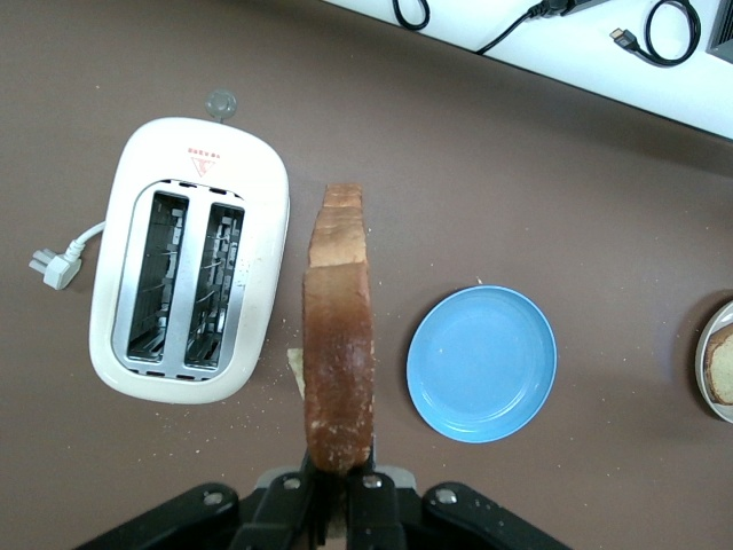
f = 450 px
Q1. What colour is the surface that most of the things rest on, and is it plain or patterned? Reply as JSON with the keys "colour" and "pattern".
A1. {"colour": "brown", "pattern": "plain"}

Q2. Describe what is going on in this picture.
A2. A black gripper is holding a slice of bread, seen edge-on, above a brown surface scattered with crumbs. A white two-slot toaster with its plug lying loose is on the left, and an empty blue plate is on the right. Another plate with bread on it is partly visible at the right edge, and black cables lie on a white surface at the top.

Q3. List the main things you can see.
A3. Toaster, bread, blue plate, white dish, black cables, gripper

Q4. what depth is the point at <282, 219> at
A rough figure will do.
A4. approx. 35 cm

